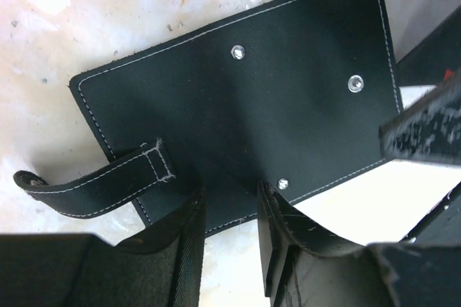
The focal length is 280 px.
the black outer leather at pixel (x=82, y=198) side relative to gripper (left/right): left
